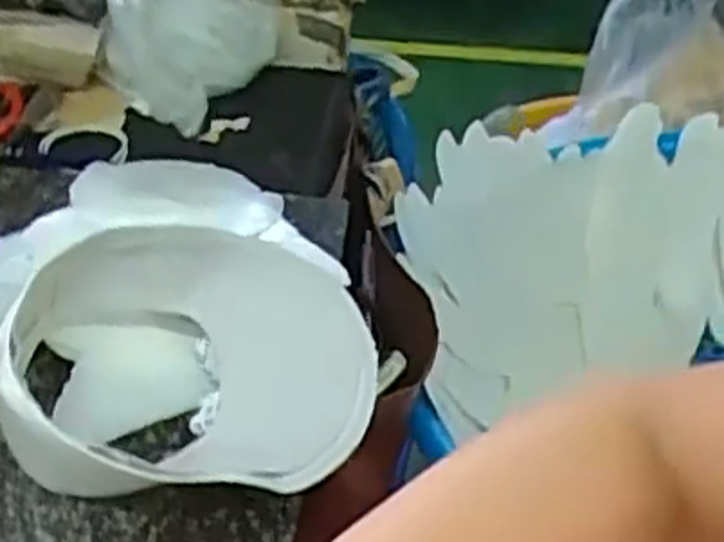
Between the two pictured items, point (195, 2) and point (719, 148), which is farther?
point (719, 148)

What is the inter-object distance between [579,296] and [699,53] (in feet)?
1.412

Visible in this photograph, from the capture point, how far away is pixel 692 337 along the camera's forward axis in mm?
945

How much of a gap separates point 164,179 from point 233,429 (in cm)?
20.0

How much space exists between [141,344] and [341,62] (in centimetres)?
32.5

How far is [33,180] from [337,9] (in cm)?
23.9

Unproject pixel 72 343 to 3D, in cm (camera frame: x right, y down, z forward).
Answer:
(-13.0, 3.2, 45.0)

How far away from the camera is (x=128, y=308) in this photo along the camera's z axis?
45.8 centimetres

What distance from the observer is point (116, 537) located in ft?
1.303

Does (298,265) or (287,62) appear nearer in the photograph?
(298,265)

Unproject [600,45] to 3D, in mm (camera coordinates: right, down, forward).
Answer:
(267, -253, 1260)

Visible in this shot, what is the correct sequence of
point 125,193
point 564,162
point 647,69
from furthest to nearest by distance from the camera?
point 647,69, point 564,162, point 125,193

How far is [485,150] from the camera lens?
0.852 meters

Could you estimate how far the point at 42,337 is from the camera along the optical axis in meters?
0.451

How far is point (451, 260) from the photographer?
0.821 m

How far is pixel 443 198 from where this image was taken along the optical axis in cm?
83.0

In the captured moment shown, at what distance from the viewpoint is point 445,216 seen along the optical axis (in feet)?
2.715

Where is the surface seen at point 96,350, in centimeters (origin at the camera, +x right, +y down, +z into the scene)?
(-12.0, 3.5, 45.4)

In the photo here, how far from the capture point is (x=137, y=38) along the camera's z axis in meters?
0.630

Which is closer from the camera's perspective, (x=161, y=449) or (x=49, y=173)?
(x=161, y=449)

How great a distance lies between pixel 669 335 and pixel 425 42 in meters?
1.199

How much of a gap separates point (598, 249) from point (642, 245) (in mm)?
34

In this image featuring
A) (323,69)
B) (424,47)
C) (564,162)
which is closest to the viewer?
(323,69)
